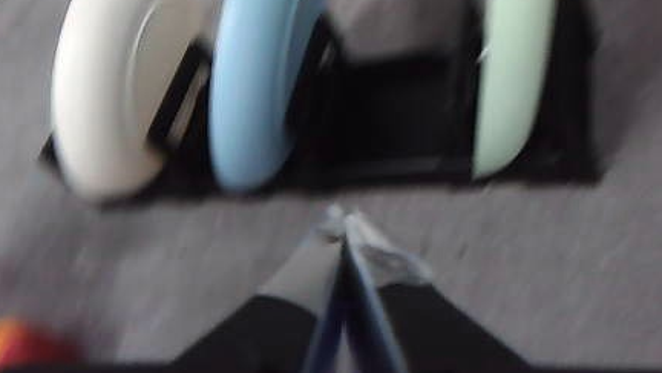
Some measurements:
### what sideways move puts the gripper in line with the apple near 3,346 (cm)?
21.3 centimeters to the left

### How much more must the gripper move forward for its fingers to be level with the apple near 3,346 (cm)?
23.3 centimeters

### My hand camera: how far up or down to the apple near 3,346 from my aim (cm)?
22.8 centimeters down

